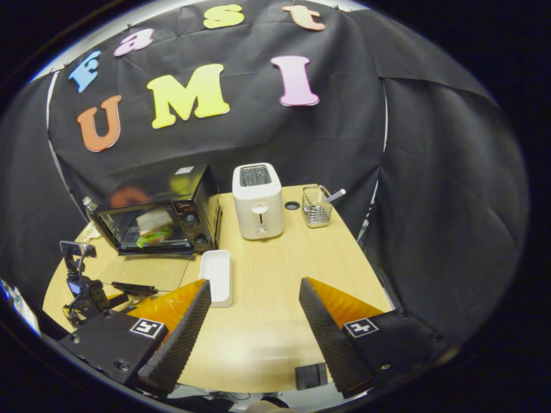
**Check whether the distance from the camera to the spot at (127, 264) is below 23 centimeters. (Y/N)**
N

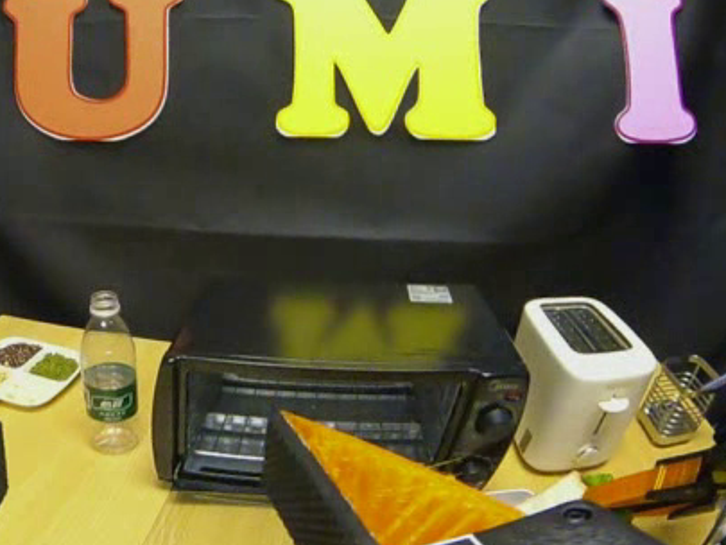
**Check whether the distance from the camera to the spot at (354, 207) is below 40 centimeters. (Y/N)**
N

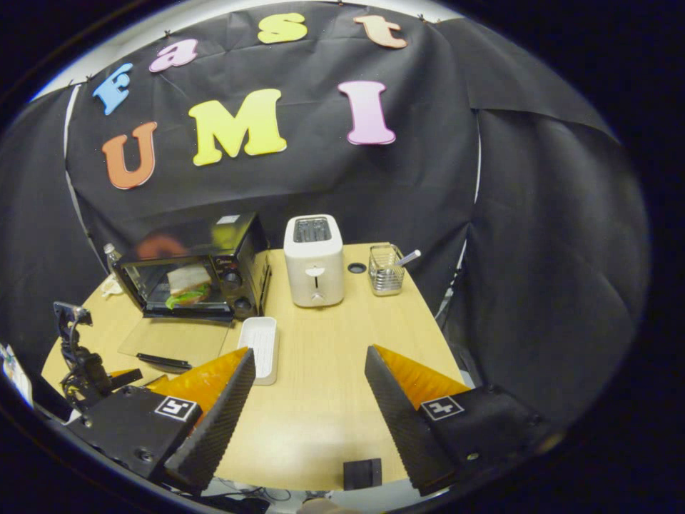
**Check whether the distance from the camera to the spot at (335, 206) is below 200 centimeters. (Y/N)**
Y

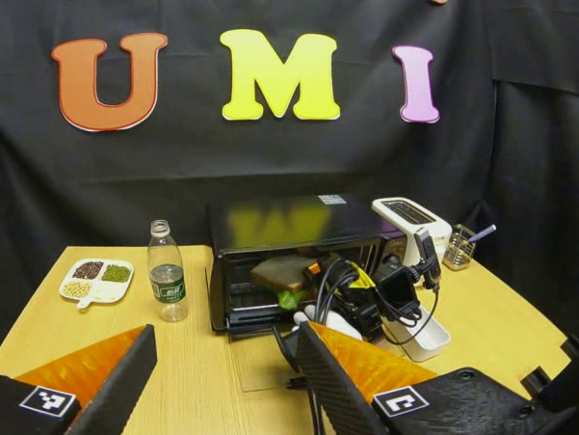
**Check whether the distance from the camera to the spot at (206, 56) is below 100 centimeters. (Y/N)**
Y

